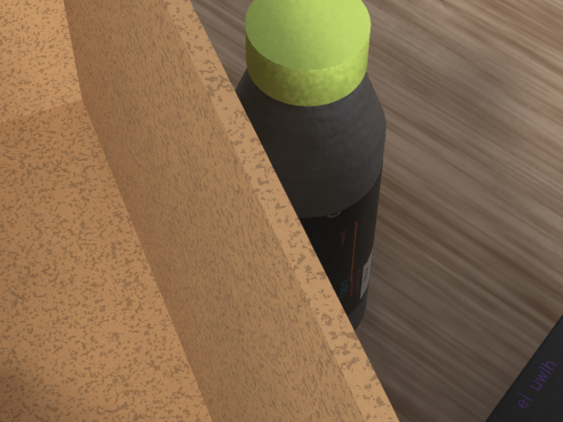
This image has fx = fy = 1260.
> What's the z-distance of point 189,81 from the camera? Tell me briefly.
Roughly 0.242 metres.
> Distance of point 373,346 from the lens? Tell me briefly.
The camera is 0.392 metres from point 373,346.
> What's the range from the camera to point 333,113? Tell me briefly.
Its depth is about 0.309 metres.
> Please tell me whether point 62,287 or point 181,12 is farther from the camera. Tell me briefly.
Point 62,287 sits farther back.
